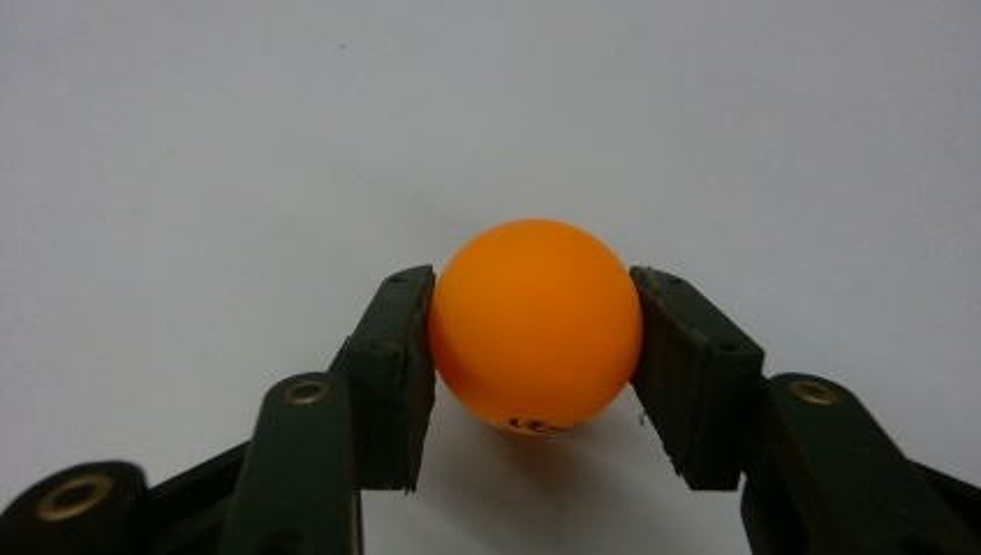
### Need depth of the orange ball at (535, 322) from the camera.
I'd estimate 7.4 cm.

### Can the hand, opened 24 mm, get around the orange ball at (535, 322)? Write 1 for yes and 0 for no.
0

